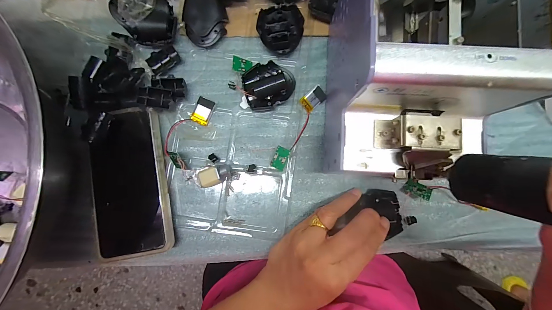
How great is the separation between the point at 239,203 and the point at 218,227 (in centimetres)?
3.6

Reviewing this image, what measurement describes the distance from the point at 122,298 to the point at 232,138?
43.14 inches

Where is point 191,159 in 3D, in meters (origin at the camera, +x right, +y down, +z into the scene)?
(-0.102, 0.006, 0.283)

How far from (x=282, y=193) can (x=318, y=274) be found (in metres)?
0.095

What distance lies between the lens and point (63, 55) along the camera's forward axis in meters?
0.308

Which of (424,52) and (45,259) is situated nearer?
(424,52)

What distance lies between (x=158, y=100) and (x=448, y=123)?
28.7 cm

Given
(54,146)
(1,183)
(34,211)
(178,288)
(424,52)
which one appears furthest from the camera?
(178,288)

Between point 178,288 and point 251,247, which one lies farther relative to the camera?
point 178,288

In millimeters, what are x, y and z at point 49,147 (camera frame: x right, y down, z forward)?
(-212, -7, 221)

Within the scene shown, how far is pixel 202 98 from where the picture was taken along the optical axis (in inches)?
10.99

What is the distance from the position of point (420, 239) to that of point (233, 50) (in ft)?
1.041

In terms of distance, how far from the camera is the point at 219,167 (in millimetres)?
264

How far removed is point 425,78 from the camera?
0.477ft

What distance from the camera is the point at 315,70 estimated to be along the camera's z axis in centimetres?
29.6

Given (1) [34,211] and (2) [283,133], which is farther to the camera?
(2) [283,133]

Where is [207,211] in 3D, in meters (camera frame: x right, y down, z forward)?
(-0.079, 0.066, 0.275)

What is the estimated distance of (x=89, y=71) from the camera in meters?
0.280

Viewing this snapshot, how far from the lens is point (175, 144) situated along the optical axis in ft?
0.913

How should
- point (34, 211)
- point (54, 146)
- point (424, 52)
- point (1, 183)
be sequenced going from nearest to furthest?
point (424, 52) < point (34, 211) < point (54, 146) < point (1, 183)

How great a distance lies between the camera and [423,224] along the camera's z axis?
27.4 cm

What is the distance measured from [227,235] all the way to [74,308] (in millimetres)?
1197

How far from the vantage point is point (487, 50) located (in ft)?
0.470
